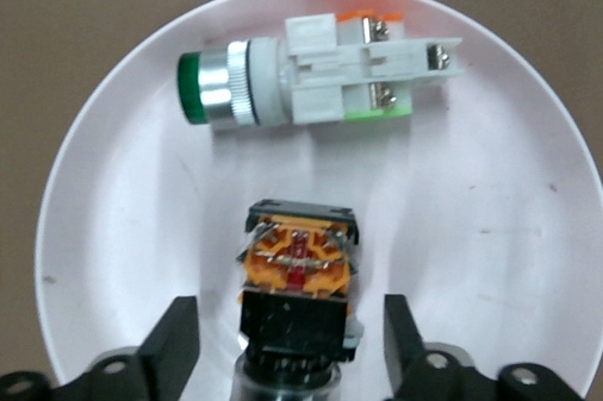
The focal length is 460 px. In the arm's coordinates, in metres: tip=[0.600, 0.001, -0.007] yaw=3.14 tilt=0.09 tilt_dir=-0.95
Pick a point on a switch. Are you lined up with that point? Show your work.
Switch: pixel (299, 268)
Where the gripper would land: (291, 316)
Offset right in the image ~ 0.006 m
Offset up in the image ~ 0.024 m
Image right, in the arm's axes = (cos(yaw), sin(yaw)) = (cos(3.14), sin(3.14)) = (-1.000, 0.002)
Image up, in the arm's axes = (-sin(yaw), cos(yaw)) = (-0.002, -1.000)
Move = offset right * image right + offset up * image up = 0.006 * (-1.000, 0.002) + 0.024 * (-0.002, -1.000) = (-0.006, -0.024) m
Target = tip + move = (0.600, 0.001) + (-0.006, -0.024) = (0.594, -0.023) m
Length of the move = sqrt((-0.006)**2 + (-0.024)**2) = 0.025 m
Lined up (within 0.02 m)? 0.025 >= 0.02, so no
